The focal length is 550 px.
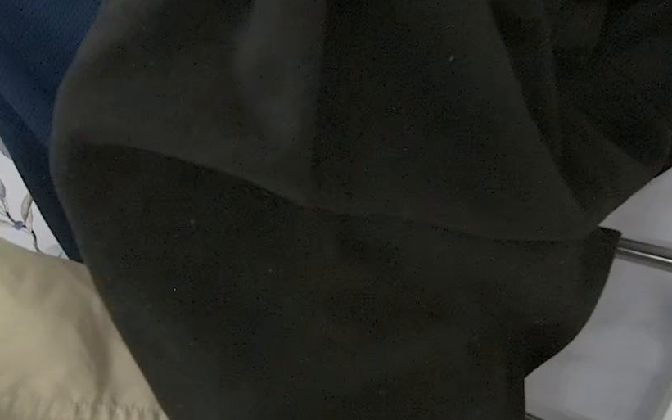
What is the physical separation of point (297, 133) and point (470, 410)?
0.181 metres

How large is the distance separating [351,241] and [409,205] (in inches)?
0.77

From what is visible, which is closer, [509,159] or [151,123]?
[151,123]

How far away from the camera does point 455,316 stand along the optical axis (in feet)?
0.743

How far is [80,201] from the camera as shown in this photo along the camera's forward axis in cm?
10.7

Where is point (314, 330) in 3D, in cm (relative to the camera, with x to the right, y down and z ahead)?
(-0.7, 3.4, 16.2)

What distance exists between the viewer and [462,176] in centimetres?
17.1

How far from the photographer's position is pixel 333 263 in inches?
6.36

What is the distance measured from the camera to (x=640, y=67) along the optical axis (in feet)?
1.028

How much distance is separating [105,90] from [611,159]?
0.250 m

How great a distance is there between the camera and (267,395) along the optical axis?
0.500 feet

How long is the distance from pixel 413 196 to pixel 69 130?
0.304ft

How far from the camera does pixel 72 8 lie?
23.1 cm

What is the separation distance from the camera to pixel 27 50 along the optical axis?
223 millimetres

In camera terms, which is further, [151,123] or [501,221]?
[501,221]

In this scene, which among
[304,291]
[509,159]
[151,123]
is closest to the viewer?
[151,123]

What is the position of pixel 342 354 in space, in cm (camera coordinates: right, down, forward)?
(0.1, 4.4, 17.5)

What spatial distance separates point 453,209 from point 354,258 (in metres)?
0.033

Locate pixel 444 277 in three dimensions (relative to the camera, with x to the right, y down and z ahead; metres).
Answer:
(0.040, 0.025, 0.211)

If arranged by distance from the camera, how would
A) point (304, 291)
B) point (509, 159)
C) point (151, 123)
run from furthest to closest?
point (509, 159)
point (304, 291)
point (151, 123)

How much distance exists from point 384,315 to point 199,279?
7.8 centimetres

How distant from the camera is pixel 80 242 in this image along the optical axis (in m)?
0.111

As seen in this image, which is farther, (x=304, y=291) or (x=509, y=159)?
(x=509, y=159)
